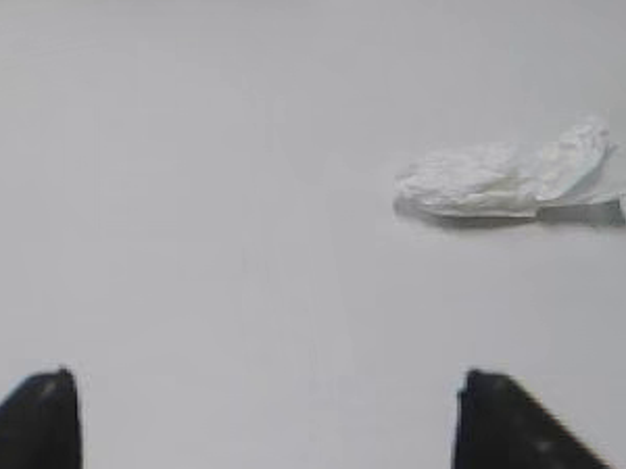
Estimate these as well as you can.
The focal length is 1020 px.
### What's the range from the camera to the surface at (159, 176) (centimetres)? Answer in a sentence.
It's about 47.4 cm away.

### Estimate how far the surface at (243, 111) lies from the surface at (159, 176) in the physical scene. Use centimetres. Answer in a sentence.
It's about 6.0 cm.

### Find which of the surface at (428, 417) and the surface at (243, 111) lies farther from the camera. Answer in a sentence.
The surface at (243, 111) is the more distant one.

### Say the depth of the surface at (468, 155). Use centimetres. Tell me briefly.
About 46.9 cm.

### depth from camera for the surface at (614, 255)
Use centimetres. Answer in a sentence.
I'd say 46.1 cm.

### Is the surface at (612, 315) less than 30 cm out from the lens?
No.

